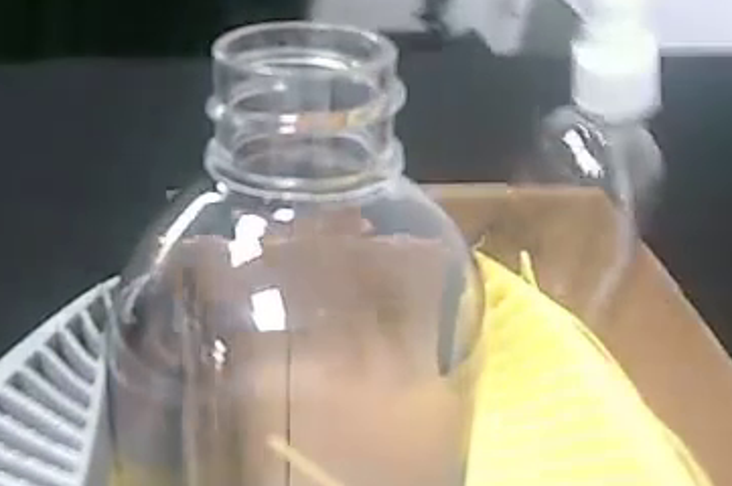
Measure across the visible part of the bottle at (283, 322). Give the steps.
Real size: about 4.1 cm
Endpoints: (110, 322), (479, 322)
Size in the image = 479 - 110 = 369 px
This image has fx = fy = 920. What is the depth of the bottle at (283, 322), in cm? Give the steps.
Distance = focal length * real size / size in the image = 920 * 4.1 / 369 = 10.2 cm
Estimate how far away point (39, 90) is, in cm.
46.4
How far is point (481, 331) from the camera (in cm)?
10.4
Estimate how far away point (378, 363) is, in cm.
9.4
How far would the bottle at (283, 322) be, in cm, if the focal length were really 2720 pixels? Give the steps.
Distance = focal length * real size / size in the image = 2720 * 4.1 / 369 = 30.2 cm
